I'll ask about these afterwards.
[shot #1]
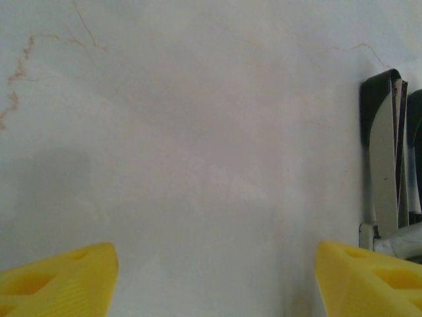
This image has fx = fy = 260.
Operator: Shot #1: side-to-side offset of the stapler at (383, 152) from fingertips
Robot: 14.6 centimeters right, roughly.
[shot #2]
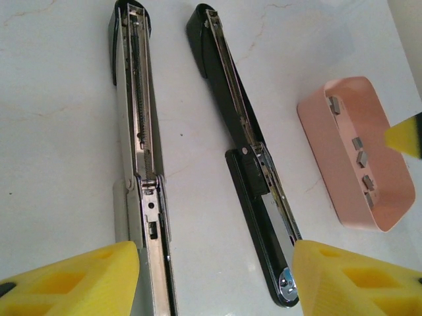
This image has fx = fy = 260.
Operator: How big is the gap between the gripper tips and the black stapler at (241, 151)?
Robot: It measures 14.4 centimeters.
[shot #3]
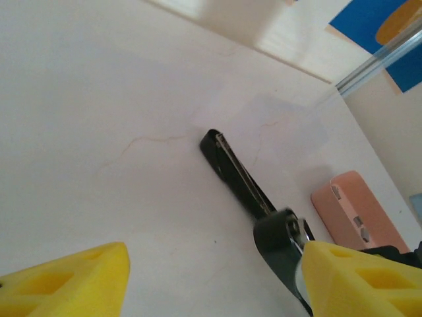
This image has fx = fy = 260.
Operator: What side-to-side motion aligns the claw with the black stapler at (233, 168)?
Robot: 2.4 centimeters right.
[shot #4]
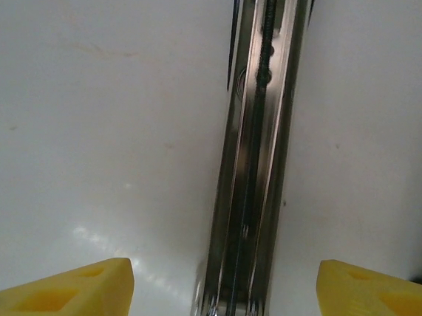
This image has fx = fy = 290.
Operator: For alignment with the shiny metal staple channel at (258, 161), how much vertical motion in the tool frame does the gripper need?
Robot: 3.2 centimeters up in the tool frame.
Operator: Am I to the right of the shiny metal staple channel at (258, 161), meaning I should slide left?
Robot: nope
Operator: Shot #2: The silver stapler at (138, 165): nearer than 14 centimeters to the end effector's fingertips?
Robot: yep
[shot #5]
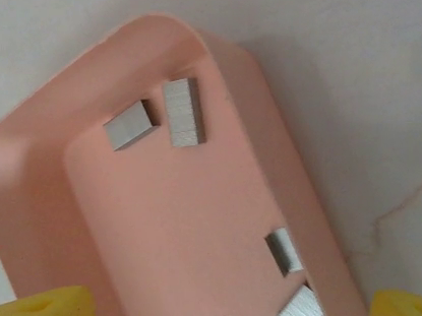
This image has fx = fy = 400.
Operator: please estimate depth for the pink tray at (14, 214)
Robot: That's 17.4 centimeters.
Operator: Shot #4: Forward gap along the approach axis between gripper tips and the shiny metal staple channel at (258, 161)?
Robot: About 1.7 centimeters, forward only.
